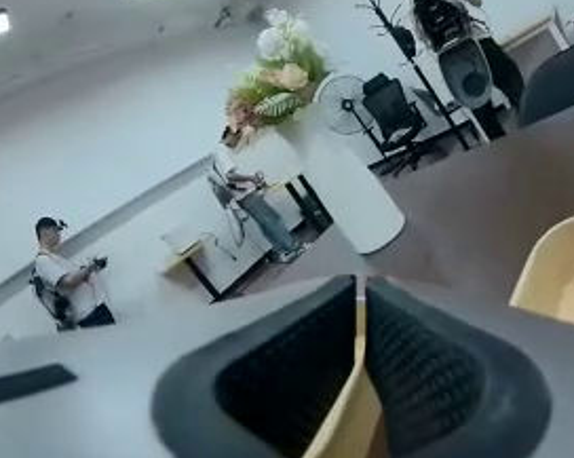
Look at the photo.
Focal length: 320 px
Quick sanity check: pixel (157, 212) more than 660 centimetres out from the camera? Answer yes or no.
no
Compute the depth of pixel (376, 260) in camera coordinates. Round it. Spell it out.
forty-five centimetres
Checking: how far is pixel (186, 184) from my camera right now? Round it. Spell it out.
three hundred forty-three centimetres
